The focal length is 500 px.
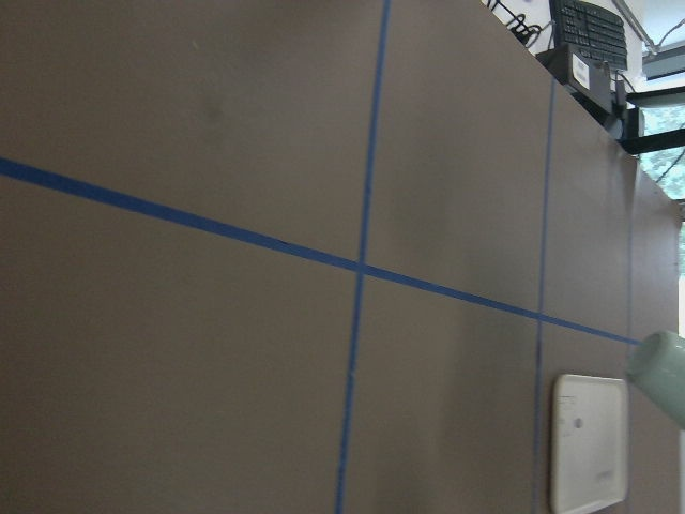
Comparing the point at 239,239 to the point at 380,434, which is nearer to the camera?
the point at 239,239

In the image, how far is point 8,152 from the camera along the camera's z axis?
0.30m

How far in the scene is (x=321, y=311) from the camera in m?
0.47

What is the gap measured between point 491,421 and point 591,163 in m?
0.54

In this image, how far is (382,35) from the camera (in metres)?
0.53

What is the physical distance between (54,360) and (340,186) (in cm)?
28.5

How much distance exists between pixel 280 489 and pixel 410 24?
50.4cm

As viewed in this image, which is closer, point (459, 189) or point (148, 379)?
point (148, 379)

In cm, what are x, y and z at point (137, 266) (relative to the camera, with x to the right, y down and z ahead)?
(-14.5, 0.5, 35.0)

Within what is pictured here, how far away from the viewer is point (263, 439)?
1.371ft

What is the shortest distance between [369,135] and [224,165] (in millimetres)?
179

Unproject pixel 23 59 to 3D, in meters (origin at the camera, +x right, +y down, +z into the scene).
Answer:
(-0.196, -0.123, 0.304)

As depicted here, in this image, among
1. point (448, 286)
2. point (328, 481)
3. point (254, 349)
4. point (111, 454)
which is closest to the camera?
point (111, 454)

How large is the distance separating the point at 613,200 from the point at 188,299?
0.92 metres

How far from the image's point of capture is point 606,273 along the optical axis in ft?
3.18

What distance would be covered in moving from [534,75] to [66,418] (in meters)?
0.76

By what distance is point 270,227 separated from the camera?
1.408 ft

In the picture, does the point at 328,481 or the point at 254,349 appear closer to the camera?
the point at 254,349

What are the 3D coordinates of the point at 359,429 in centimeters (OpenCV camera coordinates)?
(1.7, 17.1, 49.7)

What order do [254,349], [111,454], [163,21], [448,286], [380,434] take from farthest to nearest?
[448,286]
[380,434]
[254,349]
[163,21]
[111,454]

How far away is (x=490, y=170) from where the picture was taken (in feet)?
2.24

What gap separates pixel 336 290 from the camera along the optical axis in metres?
0.48

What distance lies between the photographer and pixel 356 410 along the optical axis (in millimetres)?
496
